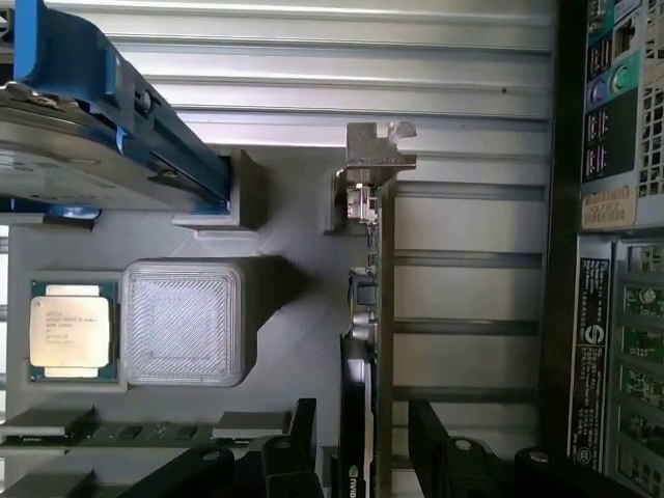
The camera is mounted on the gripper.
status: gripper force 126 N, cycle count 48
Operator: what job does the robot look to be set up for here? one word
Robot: assembly
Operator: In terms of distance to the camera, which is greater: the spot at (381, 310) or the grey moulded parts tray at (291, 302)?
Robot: The grey moulded parts tray
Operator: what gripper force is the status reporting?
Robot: The gripper force is 126 N.
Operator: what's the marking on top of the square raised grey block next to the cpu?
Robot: fine concentric square lines
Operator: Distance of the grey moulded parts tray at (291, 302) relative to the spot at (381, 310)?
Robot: 3 inches
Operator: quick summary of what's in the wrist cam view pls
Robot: A gripper is over a grey fixture holding a processor, circuit boards and a blue-handled part, with a computer chassis at the right edge.
